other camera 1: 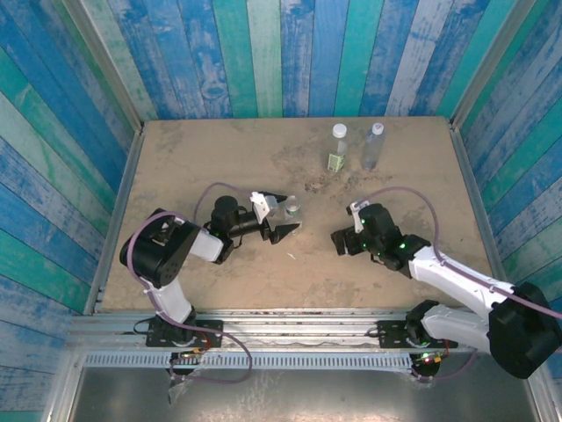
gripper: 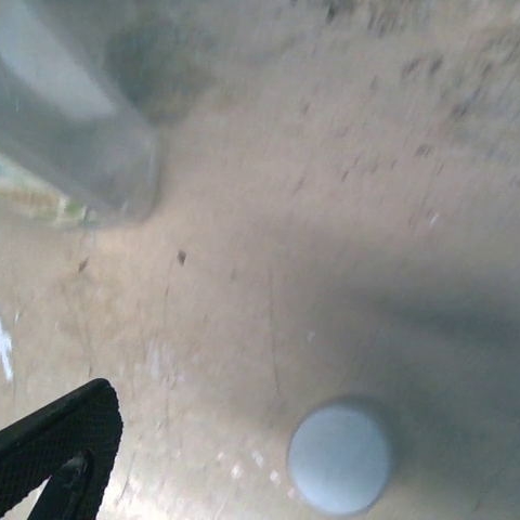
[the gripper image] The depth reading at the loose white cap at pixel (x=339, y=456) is 155 mm.
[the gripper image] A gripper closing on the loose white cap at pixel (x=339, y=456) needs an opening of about 41 mm.
